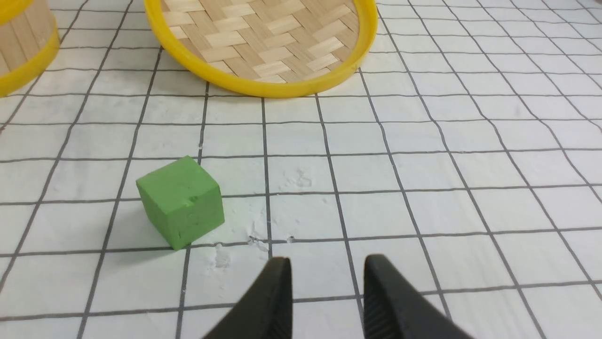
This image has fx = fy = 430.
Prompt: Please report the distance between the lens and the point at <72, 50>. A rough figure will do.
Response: Its depth is about 16 inches.

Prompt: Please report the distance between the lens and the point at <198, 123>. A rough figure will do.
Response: Its depth is about 13 inches.

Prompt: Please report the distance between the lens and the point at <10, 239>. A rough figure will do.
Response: Its depth is about 10 inches.

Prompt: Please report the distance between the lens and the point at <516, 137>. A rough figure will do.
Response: Its depth is about 14 inches.

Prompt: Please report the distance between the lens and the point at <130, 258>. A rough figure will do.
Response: Its depth is about 10 inches.

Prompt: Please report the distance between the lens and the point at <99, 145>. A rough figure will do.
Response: Its depth is about 12 inches.

